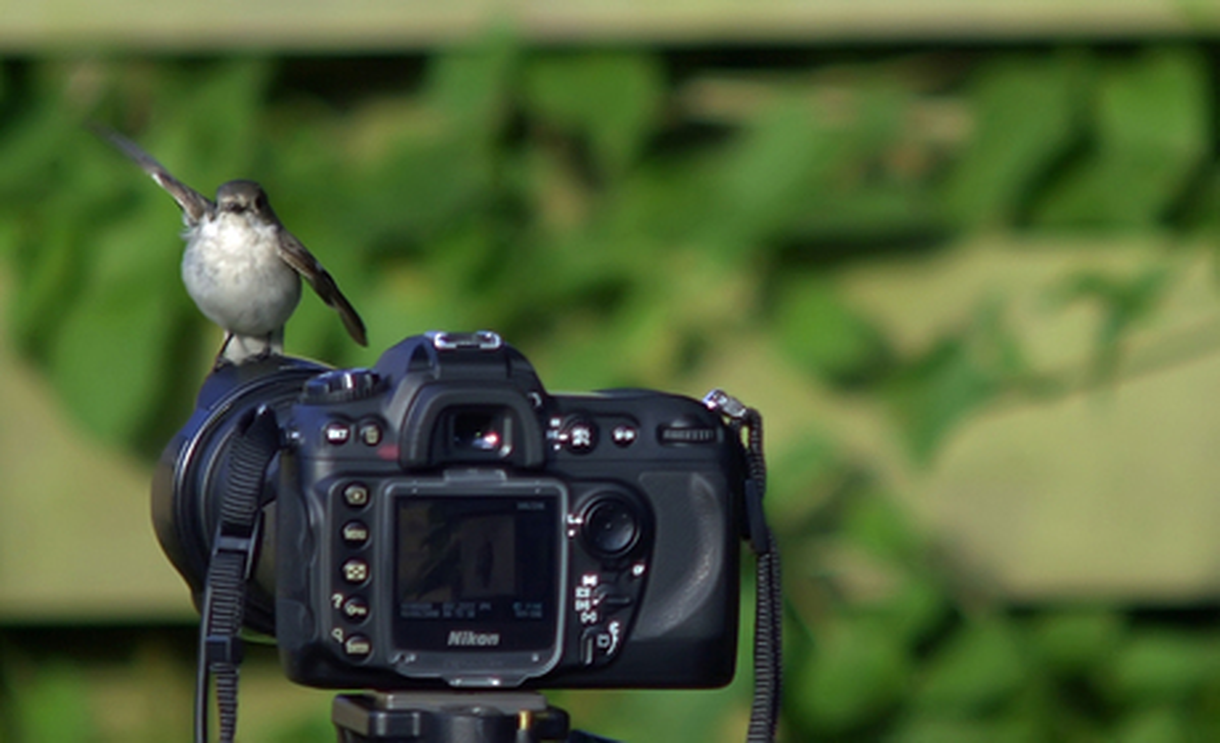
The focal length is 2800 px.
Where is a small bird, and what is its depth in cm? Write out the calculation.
Pixel: (242, 261)
Edge pixels: (104, 128), (359, 343)
Span in the image = √((359 - 104)² + (343 - 128)²) = 334 px
Physical span ≈ 11.8 cm
Distance = focal length · physical span / span in the image = 2800 · 11.8 / 334 = 98.9 cm
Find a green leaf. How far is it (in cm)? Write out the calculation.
Pixel: (120, 335)
Edge pixels: (99, 436), (144, 229)
Span in the image = √((144 - 99)² + (436 - 229)²) = 212 px
Physical span ≈ 9.7 cm
Distance = focal length · physical span / span in the image = 2800 · 9.7 / 212 = 128.1 cm
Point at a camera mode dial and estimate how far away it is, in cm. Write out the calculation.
Pixel: (343, 386)
Edge pixels: (303, 394), (383, 380)
Span in the image = √((383 - 303)² + (394 - 380)²) = 81 px
Physical span ≈ 2.3 cm
Distance = focal length · physical span / span in the image = 2800 · 2.3 / 81 = 79.5 cm
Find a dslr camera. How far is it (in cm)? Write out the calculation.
Pixel: (470, 524)
Edge pixels: (157, 476), (735, 561)
Span in the image = √((735 - 157)² + (561 - 476)²) = 584 px
Physical span ≈ 16.4 cm
Distance = focal length · physical span / span in the image = 2800 · 16.4 / 584 = 78.6 cm
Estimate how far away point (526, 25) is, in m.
1.293
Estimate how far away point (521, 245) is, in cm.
130.8
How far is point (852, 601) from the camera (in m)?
1.328
